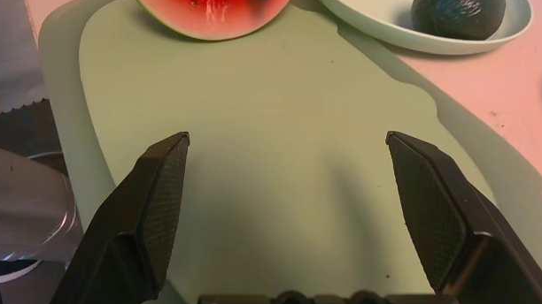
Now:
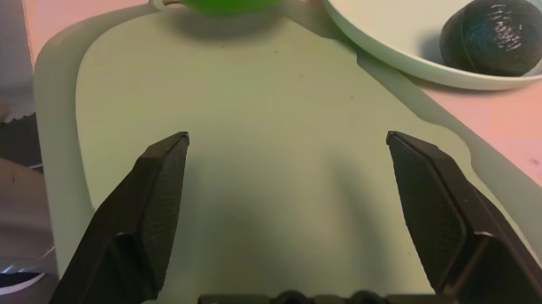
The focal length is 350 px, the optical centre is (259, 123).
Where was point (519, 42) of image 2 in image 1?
[479, 8]
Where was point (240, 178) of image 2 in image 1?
[235, 132]
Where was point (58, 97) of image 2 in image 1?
[64, 69]
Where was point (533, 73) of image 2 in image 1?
[495, 37]
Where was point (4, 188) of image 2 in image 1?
[1, 176]
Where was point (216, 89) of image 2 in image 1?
[209, 59]
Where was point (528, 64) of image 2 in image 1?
[487, 29]
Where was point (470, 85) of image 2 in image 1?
[438, 49]
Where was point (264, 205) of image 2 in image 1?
[257, 153]
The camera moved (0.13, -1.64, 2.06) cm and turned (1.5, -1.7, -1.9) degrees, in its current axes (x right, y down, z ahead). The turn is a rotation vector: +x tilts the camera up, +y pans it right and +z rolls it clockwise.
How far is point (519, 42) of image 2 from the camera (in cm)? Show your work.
In image 1: (479, 8)
Lens distortion: small
With the camera's turn undone = (479, 8) rotated by (-1.5, 1.7, 1.9) degrees = (496, 24)
Parallax in x = 496 - 519 = -23 px
Pixels from centre = 496 - 259 = 237 px
Depth = (focal length * move right - pixels from centre * move ahead) / parallax = (350 * 0.13 - 237 * 2.06) / (-23) = (45.5 - 488.22) / (-23) = -442.72 / (-23) = 19.2 cm
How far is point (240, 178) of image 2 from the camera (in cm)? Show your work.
In image 1: (235, 132)
Lens distortion: small
With the camera's turn undone = (235, 132) rotated by (-1.5, 1.7, 1.9) degrees = (245, 141)
Parallax in y = 141 - 178 = -37 px
Pixels from centre = 141 - 123 = 18 px
Depth = (focal length * move down - pixels from centre * move ahead) / parallax = (350 * (-1.64) - 18 * 2.06) / (-37) = (-574 - 37.08) / (-37) = -611.08 / (-37) = 16.5 cm
